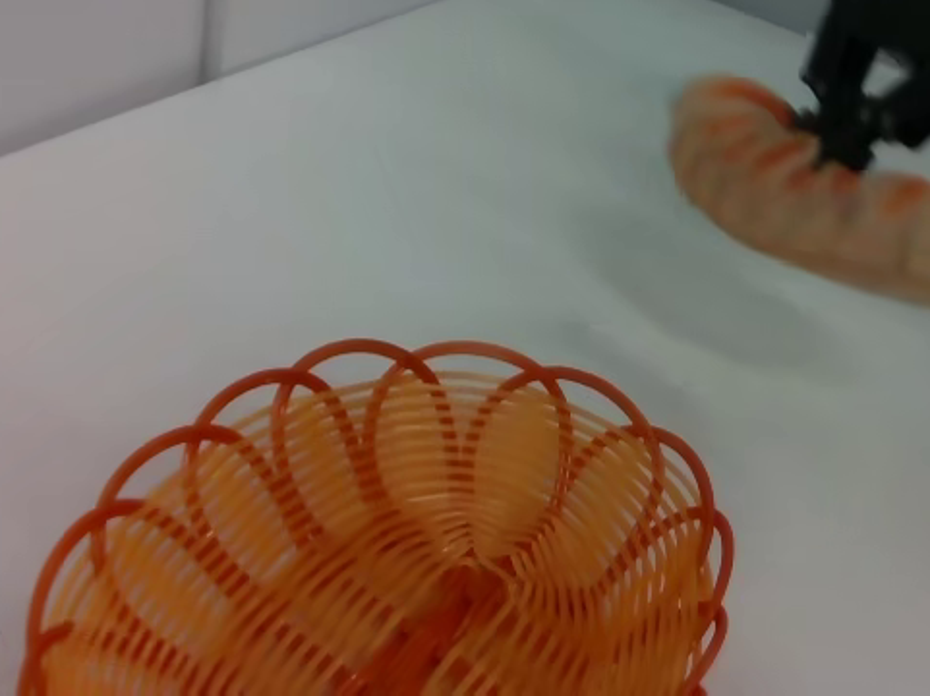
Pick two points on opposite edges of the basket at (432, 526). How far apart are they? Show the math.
Physical span ≈ 15.1 cm
Opposite edges: (80, 518), (724, 518)
Span in the image = 724 − 80 = 644 px
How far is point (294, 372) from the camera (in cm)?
29.5
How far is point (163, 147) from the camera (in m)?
0.47
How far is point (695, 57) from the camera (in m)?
0.72
